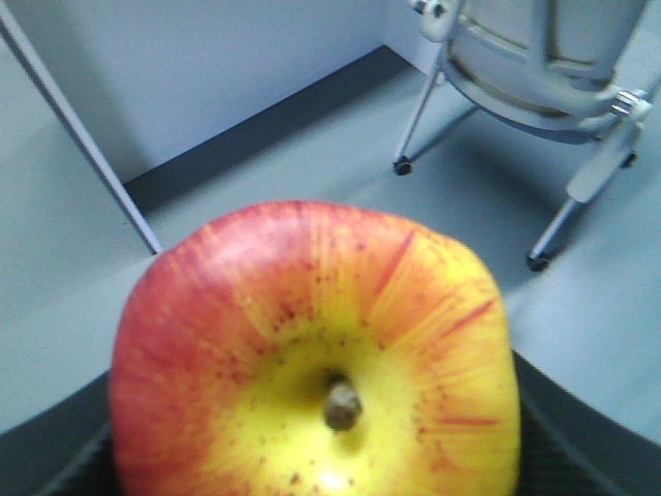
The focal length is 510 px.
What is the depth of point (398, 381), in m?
0.085
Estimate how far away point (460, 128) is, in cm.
169.8
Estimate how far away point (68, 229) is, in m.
1.556
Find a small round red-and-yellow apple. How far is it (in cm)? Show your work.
Location: (315, 346)
Opposite edges: (115, 348), (509, 348)
Apparent span = 509 - 115 = 394 px
Physical span ≈ 6.6 cm
Distance = focal length × physical span / apparent span = 510 × 6.6 / 394 = 8.5 cm
